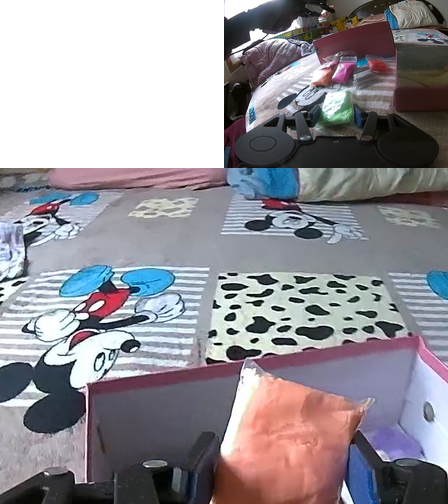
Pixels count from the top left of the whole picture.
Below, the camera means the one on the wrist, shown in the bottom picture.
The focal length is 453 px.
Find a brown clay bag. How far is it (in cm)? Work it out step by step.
Position in the image: (285, 463)
Edges: (220, 450), (342, 484)
Apparent size = √((342 − 220)² + (484 − 450)²) = 127 px
Actual size ≈ 3.8 cm
Depth = focal length × actual size ÷ apparent size = 453 × 3.8 ÷ 127 = 13.6 cm
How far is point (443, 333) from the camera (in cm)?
59.9
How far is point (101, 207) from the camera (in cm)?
100.2
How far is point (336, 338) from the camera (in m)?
0.569
